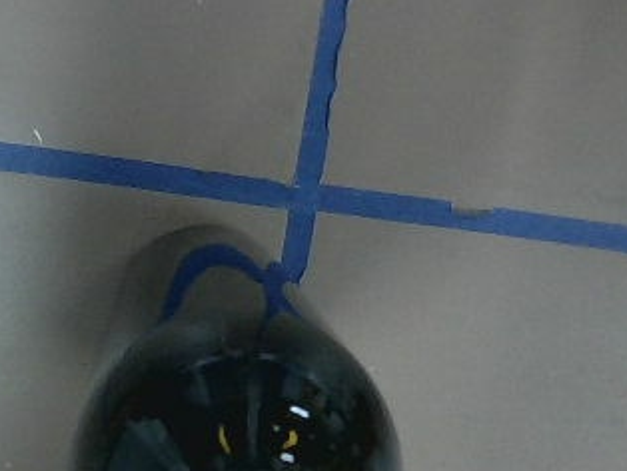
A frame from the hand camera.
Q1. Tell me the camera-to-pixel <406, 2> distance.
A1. 0.336 m

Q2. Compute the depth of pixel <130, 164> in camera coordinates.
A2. 0.328 m

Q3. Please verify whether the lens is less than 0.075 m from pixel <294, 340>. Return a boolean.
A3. False

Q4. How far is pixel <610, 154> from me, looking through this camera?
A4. 0.357 m

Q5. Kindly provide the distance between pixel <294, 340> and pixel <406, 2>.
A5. 0.185 m

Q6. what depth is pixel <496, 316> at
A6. 0.360 m

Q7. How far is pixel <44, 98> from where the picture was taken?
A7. 0.320 m

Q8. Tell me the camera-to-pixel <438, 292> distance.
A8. 0.355 m

